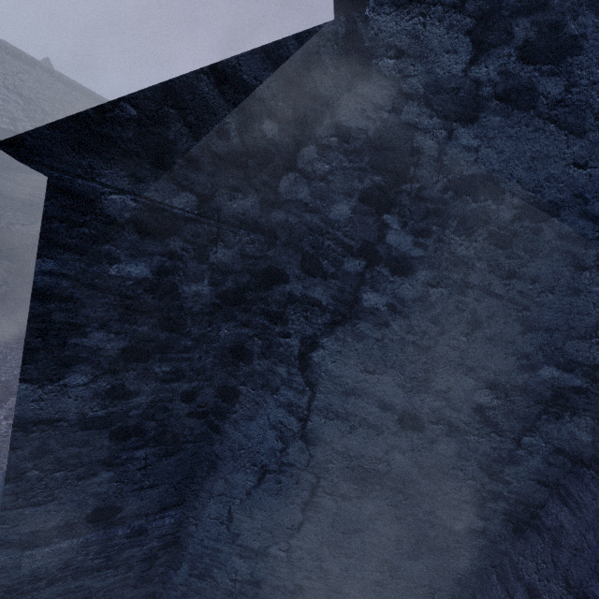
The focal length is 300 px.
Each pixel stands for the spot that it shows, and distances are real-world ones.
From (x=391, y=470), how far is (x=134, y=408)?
6.16 feet

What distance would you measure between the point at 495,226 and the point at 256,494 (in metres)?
2.62

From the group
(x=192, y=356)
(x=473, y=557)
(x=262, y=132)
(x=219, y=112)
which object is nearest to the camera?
(x=219, y=112)

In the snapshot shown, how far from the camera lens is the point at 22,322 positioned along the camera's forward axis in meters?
7.58

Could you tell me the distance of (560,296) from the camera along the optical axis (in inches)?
72.1

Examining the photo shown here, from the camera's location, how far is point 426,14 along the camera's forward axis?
1.61 m

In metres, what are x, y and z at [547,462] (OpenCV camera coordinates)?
(1.70, 1.12, 2.05)

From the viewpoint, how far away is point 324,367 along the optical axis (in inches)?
83.8

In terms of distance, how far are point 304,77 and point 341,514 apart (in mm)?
3003

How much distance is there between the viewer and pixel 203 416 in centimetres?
229

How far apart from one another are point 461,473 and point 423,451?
1.02 ft

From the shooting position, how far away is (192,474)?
2510 mm

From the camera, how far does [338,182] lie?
185 cm

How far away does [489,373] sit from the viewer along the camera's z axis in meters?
1.99

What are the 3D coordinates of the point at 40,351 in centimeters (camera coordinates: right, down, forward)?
(-137, 28, 159)

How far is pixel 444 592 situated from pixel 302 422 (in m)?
1.81

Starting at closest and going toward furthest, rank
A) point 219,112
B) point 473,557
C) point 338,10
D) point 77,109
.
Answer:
point 219,112, point 473,557, point 338,10, point 77,109

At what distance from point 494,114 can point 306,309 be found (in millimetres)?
1561

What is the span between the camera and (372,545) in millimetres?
2391

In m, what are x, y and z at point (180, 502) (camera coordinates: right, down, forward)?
(-1.03, 1.75, 2.59)

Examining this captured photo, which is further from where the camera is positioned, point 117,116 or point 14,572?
point 14,572

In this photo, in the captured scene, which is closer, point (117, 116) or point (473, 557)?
point (117, 116)

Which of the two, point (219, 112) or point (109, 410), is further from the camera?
point (109, 410)
